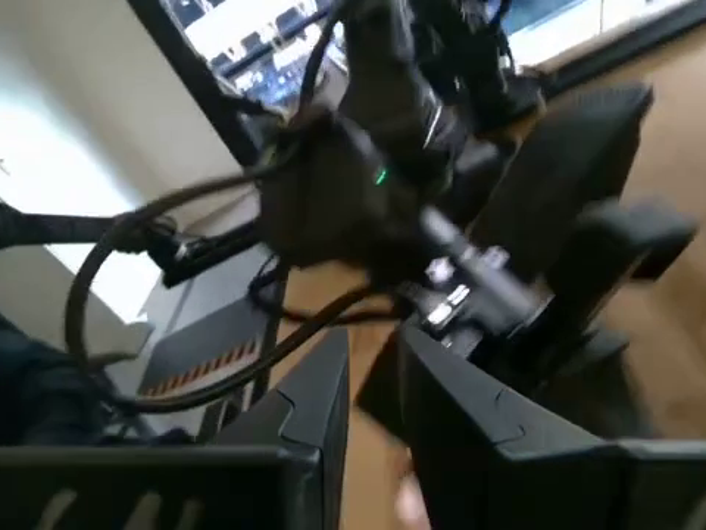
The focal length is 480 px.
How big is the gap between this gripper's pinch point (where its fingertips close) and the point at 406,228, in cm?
11.3

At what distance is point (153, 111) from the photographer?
3.043 metres

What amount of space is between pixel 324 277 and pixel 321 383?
58.0cm

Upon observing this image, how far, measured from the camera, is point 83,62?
9.140ft

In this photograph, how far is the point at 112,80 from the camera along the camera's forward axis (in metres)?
2.886

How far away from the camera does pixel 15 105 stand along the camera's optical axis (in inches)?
98.90

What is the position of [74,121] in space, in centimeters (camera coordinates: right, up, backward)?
(-172.4, 88.7, -286.3)

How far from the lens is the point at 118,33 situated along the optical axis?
280.8 cm

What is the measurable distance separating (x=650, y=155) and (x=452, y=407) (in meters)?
0.538

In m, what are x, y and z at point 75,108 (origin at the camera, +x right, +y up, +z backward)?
(-1.700, 0.961, -2.838)

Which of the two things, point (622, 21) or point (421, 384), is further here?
point (622, 21)

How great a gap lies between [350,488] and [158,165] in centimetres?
320.4

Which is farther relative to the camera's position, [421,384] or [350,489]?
[350,489]

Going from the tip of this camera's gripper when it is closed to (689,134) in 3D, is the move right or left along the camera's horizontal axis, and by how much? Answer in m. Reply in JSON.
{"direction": "right", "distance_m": 0.338}

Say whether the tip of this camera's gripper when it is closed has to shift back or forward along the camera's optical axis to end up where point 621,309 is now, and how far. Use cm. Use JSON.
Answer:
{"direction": "forward", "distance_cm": 27.2}

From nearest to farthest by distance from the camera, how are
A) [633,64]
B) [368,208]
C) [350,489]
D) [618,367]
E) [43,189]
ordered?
[368,208] < [618,367] < [350,489] < [633,64] < [43,189]

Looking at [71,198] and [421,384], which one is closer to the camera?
[421,384]

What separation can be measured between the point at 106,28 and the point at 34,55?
43.4 cm

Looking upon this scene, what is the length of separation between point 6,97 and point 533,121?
112.66 inches

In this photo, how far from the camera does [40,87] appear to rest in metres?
2.710

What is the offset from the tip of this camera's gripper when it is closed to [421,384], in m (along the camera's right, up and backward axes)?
(0.006, -0.002, 0.023)

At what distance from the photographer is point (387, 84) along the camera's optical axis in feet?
0.762

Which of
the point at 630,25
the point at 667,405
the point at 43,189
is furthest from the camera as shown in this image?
the point at 43,189

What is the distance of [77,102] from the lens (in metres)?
2.833

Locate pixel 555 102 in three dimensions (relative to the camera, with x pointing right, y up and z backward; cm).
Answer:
(29.8, 24.0, -71.5)

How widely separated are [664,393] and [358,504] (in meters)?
0.226

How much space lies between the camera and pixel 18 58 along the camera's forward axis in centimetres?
257.9
